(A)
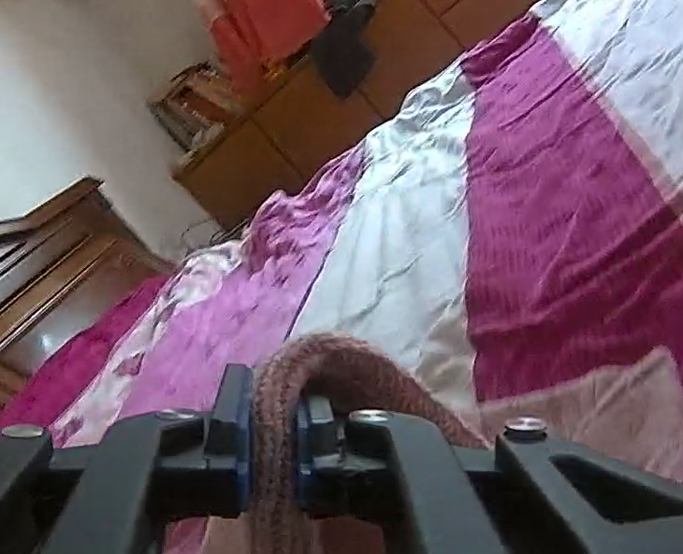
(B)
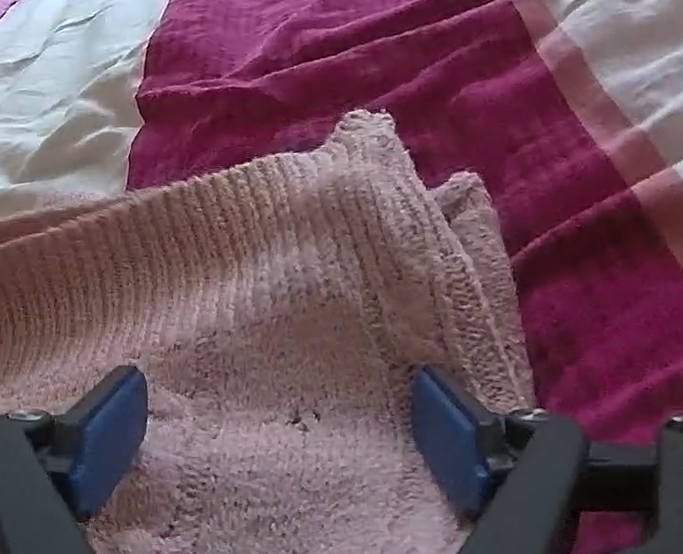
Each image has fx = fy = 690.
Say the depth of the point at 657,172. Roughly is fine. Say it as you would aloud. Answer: seventeen centimetres
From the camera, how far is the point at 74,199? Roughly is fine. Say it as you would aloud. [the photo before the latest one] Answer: two hundred seven centimetres
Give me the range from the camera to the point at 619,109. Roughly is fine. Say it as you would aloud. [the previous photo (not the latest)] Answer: sixty-one centimetres
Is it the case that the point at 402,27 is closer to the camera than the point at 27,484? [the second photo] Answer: no
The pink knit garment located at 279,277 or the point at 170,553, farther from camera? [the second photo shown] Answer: the pink knit garment located at 279,277
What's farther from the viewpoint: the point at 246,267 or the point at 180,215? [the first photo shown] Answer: the point at 180,215
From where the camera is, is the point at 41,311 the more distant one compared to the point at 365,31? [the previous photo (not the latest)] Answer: no
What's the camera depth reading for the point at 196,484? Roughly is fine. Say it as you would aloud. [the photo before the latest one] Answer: nine centimetres
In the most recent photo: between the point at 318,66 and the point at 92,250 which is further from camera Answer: the point at 318,66
